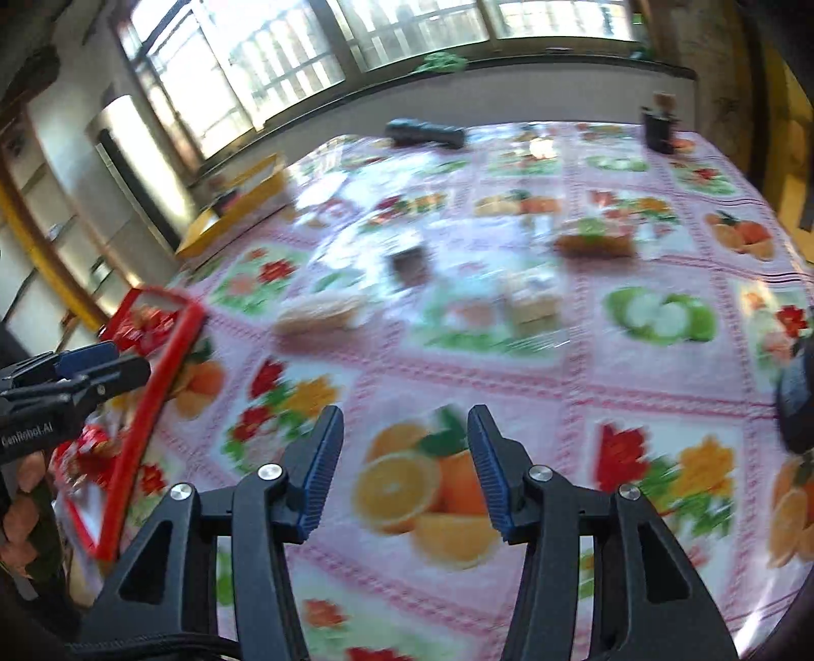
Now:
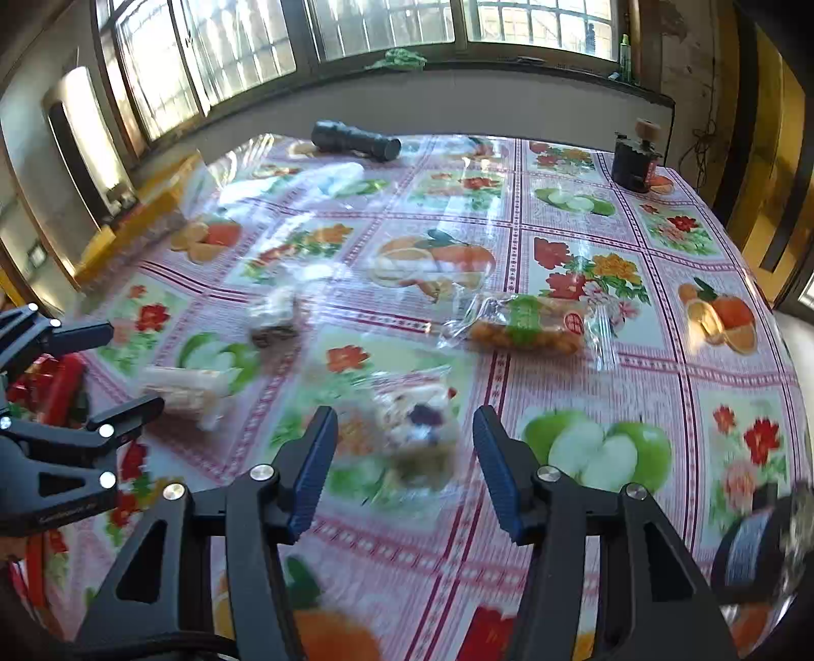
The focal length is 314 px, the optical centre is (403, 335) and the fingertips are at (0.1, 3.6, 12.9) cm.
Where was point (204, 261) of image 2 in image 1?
[319, 227]
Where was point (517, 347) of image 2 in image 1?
[589, 249]
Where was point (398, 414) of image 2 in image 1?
[520, 283]
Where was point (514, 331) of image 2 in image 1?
[584, 236]
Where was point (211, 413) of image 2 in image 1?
[361, 313]
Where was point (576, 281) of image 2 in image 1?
[623, 213]
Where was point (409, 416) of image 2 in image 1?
[528, 283]
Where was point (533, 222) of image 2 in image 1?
[586, 180]
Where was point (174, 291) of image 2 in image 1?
[296, 249]
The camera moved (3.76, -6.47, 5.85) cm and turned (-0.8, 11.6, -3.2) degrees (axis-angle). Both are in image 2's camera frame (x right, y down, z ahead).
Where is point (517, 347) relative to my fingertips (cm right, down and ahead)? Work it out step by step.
In image 1: (589, 249)
Lens distortion: too large to triangulate
Estimated depth ≈ 15.8 cm
Right of the camera ≈ 6.0 cm
Down from the camera ≈ 0.6 cm
Offset = (right, down, depth) − fingertips = (6.0, 0.6, 15.8) − (0.1, 3.6, 12.9) = (5.9, -3.0, 2.9) cm
Would closing now pinch that exact spot? no
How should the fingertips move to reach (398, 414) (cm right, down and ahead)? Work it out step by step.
In image 1: (520, 283)
Lens distortion: small
Without the rotation = (520, 283) rotated by (0.8, -11.6, 3.2) degrees = (455, 286)
Shift in y = 286 − 414 = -128 px
Pixels from centre = 286 − 335 = -49 px
Depth = (focal length × move down − pixels from centre × move ahead) ÷ shift = (314 × (-6.47) − (-49) × 5.85) ÷ (-128) = (-2031.58 − (-286.65)) ÷ (-128) = -1744.93 ÷ (-128) = 13.6 cm
Right of the camera = (x − centre x) × depth ÷ focal length = (398 − 403) × 13.6 ÷ 314 = -0.2 cm
Down from the camera = (y − centre y) × depth ÷ focal length = (414 − 335) × 13.6 ÷ 314 = 3.4 cm
Offset = (right, down, depth) − fingertips = (-0.2, 3.4, 13.6) − (0.1, 3.6, 12.9) = (-0.3, -0.2, 0.7) cm
Would closing now pinch that exact spot? maybe
